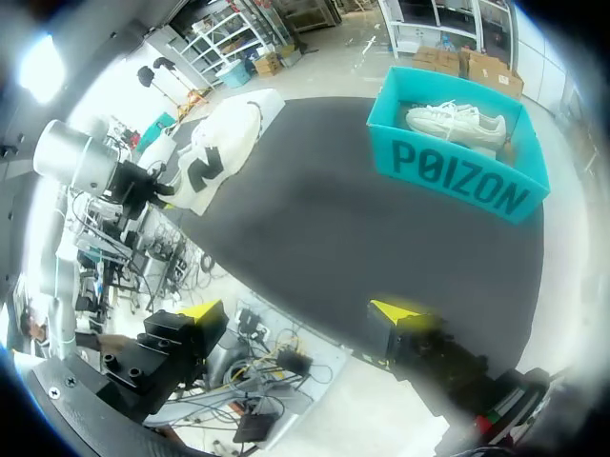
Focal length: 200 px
distance from camera to pixel (264, 355)? Use a full sentence.
Answer: From where the picture was taken, pixel (264, 355) is about 1044 mm away.
distance from camera to pixel (175, 291)? Use a full sentence.
Answer: From where the picture was taken, pixel (175, 291) is about 1711 mm away.
distance from camera to pixel (354, 395)? Use a full sentence.
Answer: From where the picture was taken, pixel (354, 395) is about 849 mm away.
distance from camera to pixel (241, 83)? Use a full sentence.
Answer: From where the picture was taken, pixel (241, 83) is about 2992 mm away.
distance from camera to pixel (309, 324)? Use a full sentence.
Answer: From where the picture was taken, pixel (309, 324) is about 406 mm away.
distance from camera to pixel (138, 317)? Use a full sentence.
Answer: From where the picture was taken, pixel (138, 317) is about 2012 mm away.
